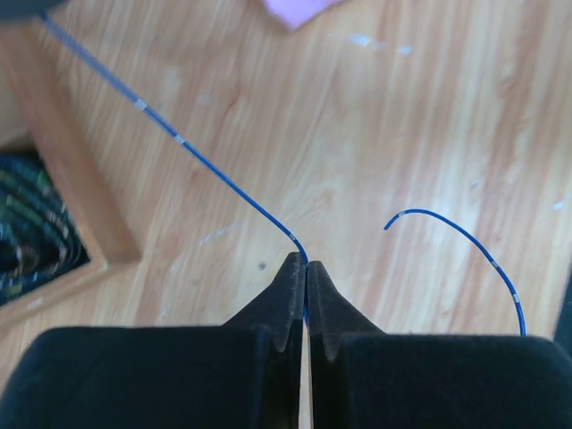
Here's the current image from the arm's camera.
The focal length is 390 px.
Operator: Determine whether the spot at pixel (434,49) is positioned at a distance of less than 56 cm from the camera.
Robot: yes
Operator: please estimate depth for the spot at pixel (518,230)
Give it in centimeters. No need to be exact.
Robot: 25 cm.
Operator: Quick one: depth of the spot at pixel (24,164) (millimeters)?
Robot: 221 mm, roughly.
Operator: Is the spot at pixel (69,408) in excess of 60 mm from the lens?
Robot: no
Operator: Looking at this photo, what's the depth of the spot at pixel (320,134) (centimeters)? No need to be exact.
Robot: 26 cm, roughly.
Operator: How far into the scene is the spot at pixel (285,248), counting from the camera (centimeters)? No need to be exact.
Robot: It's 26 cm away.
